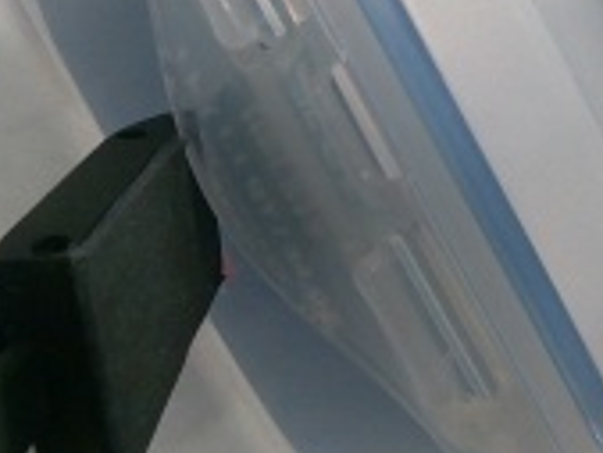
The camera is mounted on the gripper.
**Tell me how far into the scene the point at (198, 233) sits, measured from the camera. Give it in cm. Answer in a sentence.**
Seen from the camera, the point at (198, 233) lies at a depth of 9.3cm.

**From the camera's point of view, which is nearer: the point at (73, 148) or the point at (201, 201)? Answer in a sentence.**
In this photo, of the point at (73, 148) and the point at (201, 201), the one closer to the camera is the point at (201, 201).

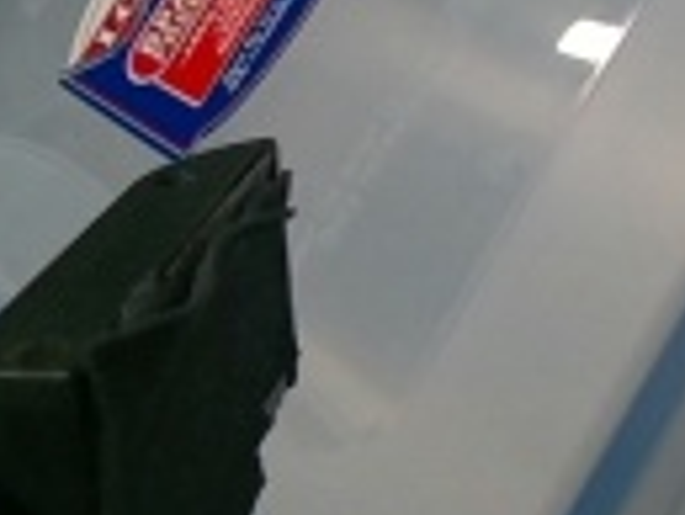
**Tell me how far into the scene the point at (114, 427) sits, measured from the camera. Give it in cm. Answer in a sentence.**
Seen from the camera, the point at (114, 427) lies at a depth of 7.1cm.

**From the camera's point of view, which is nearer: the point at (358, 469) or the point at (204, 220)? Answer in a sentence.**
In this photo, of the point at (358, 469) and the point at (204, 220), the one closer to the camera is the point at (204, 220).

